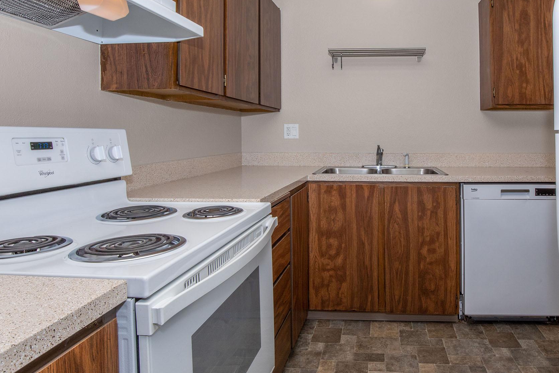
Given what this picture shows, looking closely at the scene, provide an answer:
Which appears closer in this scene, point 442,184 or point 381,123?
point 442,184

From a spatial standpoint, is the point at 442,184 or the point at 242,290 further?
the point at 442,184

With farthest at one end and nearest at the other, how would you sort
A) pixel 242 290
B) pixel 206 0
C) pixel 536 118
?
pixel 536 118
pixel 206 0
pixel 242 290

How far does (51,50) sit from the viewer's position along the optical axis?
148cm

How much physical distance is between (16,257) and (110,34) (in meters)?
1.03

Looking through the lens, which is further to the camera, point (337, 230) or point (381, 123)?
point (381, 123)

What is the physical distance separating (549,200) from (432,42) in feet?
4.39

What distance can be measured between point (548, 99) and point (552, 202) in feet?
2.22

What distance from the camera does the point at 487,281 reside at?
8.37 feet

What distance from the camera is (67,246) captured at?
99 centimetres

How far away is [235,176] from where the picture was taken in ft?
8.25

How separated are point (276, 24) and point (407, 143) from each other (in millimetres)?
1256

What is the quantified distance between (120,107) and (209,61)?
41 centimetres

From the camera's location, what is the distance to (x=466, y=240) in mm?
2547

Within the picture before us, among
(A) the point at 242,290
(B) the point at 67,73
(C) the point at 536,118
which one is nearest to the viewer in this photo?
(A) the point at 242,290

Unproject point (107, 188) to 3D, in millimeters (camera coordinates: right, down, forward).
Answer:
(-580, 7, 1549)

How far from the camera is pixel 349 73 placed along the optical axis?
3.25 meters

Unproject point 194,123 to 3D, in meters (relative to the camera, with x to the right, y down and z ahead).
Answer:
(-0.48, -0.36, 2.60)

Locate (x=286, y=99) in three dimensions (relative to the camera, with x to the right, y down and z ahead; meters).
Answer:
(0.05, -0.65, 3.35)

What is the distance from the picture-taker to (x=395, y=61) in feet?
10.5

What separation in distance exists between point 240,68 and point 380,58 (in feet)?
4.26

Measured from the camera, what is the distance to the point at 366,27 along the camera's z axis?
3.19 meters

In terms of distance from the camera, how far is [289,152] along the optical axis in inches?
133
